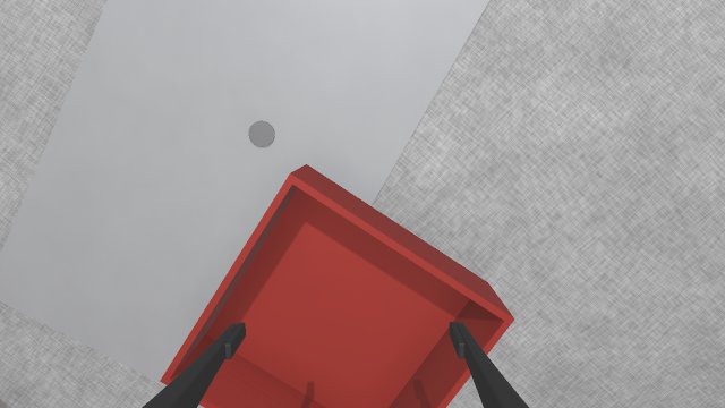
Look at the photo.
Looking at this frame, how far are the fingertips from the point at [376, 69]?
[A] 7.7 inches [B] 15.4 inches [C] 10.9 inches
=> [C]
The gripper tips — how far from the bin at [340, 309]?
[A] 4.9 inches [B] 10.4 inches
=> [B]
Please give the three-axis offset from the jaws to the coin.
[A] 3.6 inches to the left / 3.0 inches down / 9.5 inches forward [B] 3.6 inches to the left / 3.0 inches up / 9.5 inches forward [C] 3.6 inches to the right / 3.0 inches up / 9.5 inches forward [D] 3.6 inches to the right / 3.0 inches down / 9.5 inches forward
=> [B]
